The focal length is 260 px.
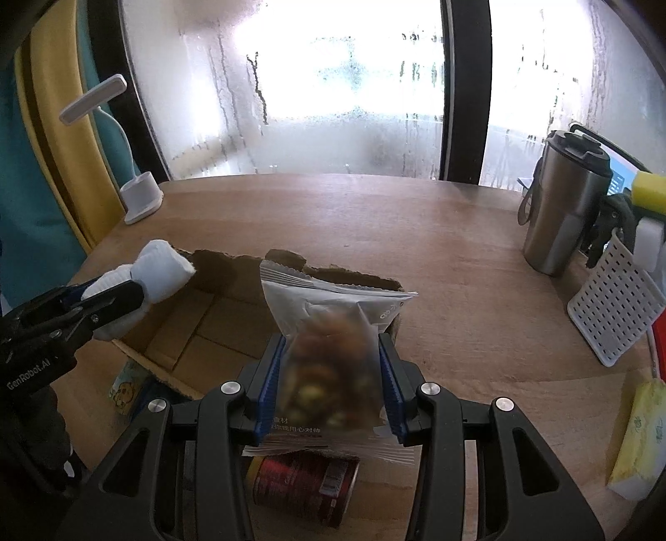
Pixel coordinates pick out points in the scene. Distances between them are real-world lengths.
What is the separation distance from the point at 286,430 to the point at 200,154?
688 mm

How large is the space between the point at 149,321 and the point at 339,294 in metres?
0.25

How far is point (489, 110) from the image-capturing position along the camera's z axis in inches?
11.76

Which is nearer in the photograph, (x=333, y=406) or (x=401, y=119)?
(x=333, y=406)

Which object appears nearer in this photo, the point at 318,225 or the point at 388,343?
the point at 388,343

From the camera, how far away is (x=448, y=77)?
12.36 inches

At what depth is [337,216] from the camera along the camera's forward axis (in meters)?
0.36

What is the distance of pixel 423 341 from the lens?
21.9 cm

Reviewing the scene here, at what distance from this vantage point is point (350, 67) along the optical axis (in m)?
0.35

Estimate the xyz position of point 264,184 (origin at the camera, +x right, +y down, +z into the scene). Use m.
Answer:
(-0.127, -0.172, 0.468)

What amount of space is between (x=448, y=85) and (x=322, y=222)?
33.8cm

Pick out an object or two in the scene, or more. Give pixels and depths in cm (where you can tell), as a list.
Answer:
- yellow cartoon-printed pack [125, 385]: 18.3 cm
- wooden table [437, 250]: 29.6 cm
- white perforated holder [616, 308]
- clear snack packet [333, 354]
- red can [306, 485]: 10.9 cm
- fogged window [333, 83]

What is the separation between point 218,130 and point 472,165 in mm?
556

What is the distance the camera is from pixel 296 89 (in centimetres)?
40.4

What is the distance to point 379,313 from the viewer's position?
11.2cm

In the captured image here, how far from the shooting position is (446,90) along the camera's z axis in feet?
1.10

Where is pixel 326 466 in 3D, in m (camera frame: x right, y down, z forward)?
(-0.002, 0.115, 0.121)

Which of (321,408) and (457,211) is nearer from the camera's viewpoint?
(321,408)
